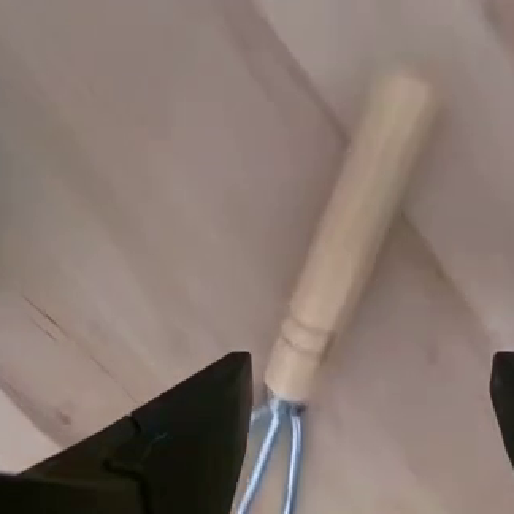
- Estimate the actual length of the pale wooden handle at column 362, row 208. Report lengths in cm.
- approx. 9.1 cm
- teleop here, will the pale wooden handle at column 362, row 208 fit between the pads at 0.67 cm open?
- no
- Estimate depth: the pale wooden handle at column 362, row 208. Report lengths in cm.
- approx. 13.1 cm
